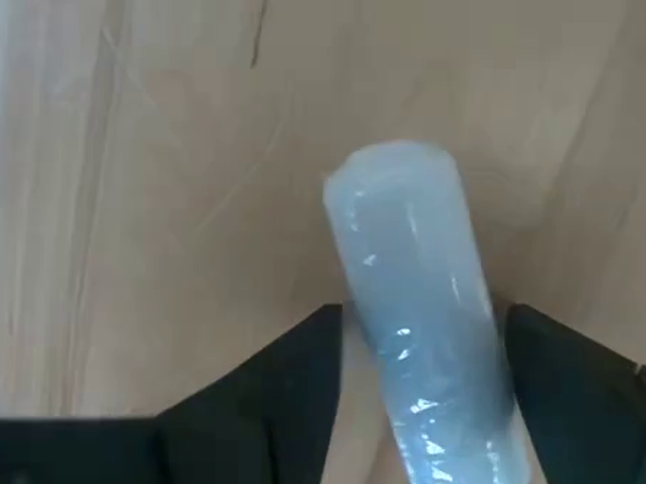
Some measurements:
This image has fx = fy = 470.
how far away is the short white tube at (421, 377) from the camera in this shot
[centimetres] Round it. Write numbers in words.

ten centimetres

